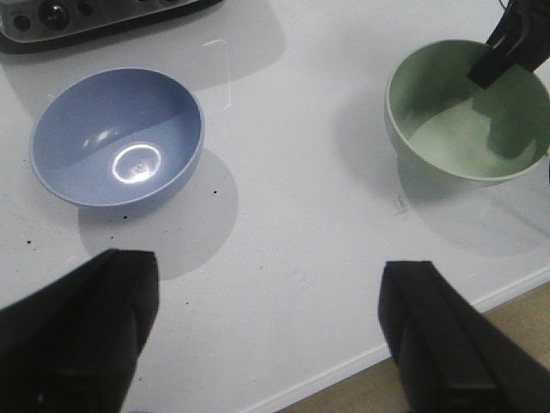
Measured in 3D, the distance from the spot at pixel (301,342) to the spot at pixel (2,163) is 0.31 m.
The Euclidean distance from the spot at pixel (341,146) to the spot at pixel (315,330) measures 0.17 m.
From the lens, the spot at pixel (341,146) is about 0.39 m away.
